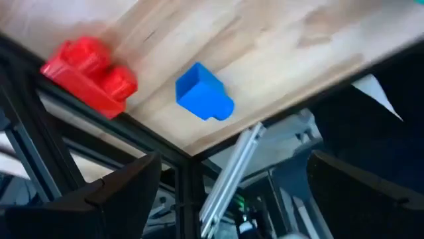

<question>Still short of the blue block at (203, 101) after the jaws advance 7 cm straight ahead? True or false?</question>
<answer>True</answer>
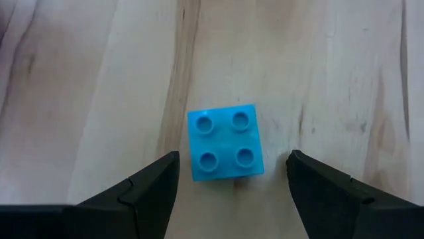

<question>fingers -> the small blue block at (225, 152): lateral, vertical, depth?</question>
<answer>Should be 0.5 cm to the left, 1.1 cm up and 1.3 cm back.</answer>
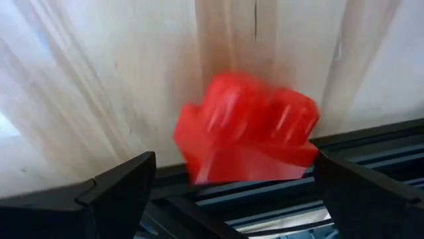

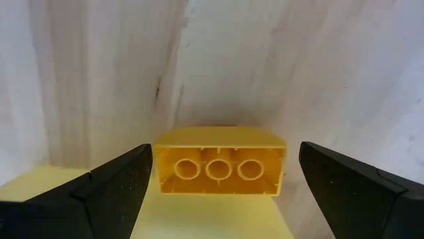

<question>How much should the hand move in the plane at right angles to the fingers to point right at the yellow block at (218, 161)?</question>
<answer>Shift 0.7 cm to the left and 0.2 cm down.</answer>
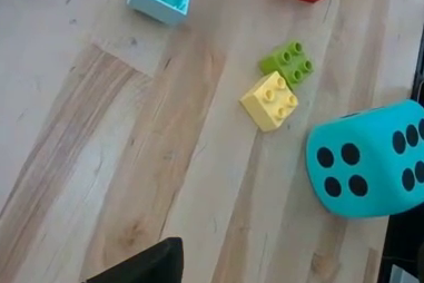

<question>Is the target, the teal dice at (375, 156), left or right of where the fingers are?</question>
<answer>I'd say right.</answer>
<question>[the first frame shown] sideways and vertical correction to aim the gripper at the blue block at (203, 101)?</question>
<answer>Translate 2.0 cm to the left and 0.5 cm up.</answer>
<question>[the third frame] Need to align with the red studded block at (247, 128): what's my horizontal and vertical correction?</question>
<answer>That's 0.3 cm to the right and 2.4 cm up.</answer>
